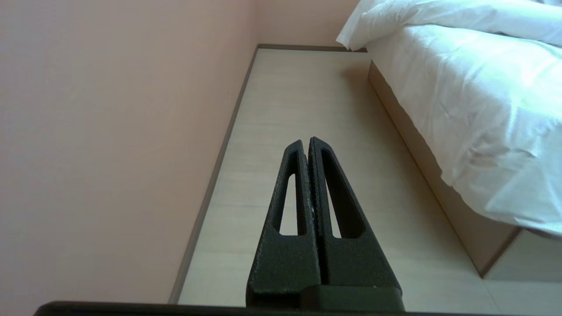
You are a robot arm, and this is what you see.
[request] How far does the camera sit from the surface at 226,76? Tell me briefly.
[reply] The camera sees the surface at 226,76 at a depth of 131 cm.
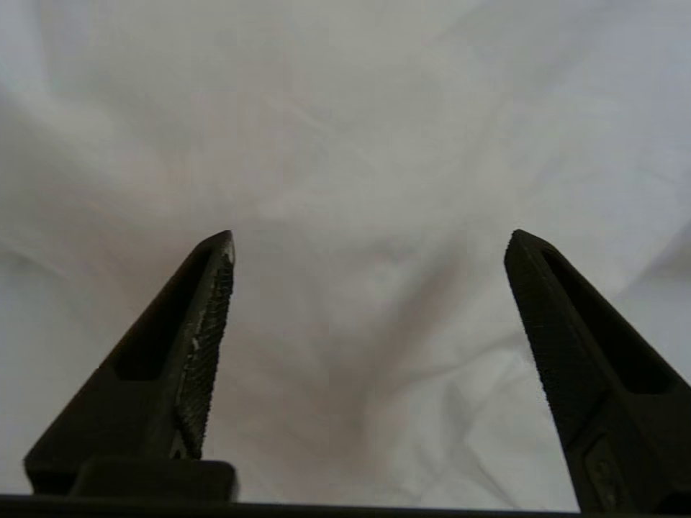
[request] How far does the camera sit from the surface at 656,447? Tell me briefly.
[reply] The camera sees the surface at 656,447 at a depth of 7 cm.
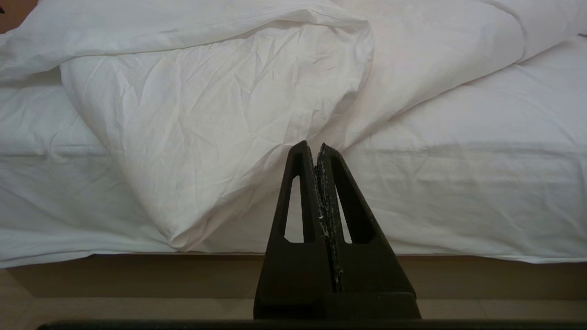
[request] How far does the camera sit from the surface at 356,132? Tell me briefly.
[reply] The camera sees the surface at 356,132 at a depth of 40 cm.
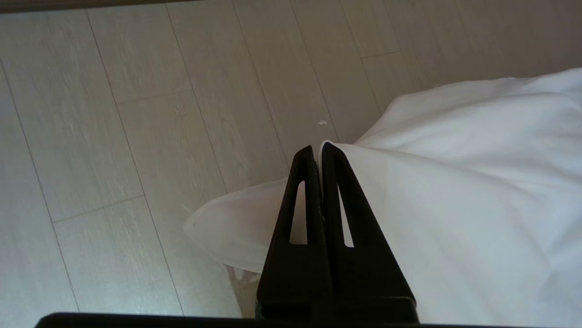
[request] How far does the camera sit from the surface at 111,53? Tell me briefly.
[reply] The camera sees the surface at 111,53 at a depth of 78 cm.
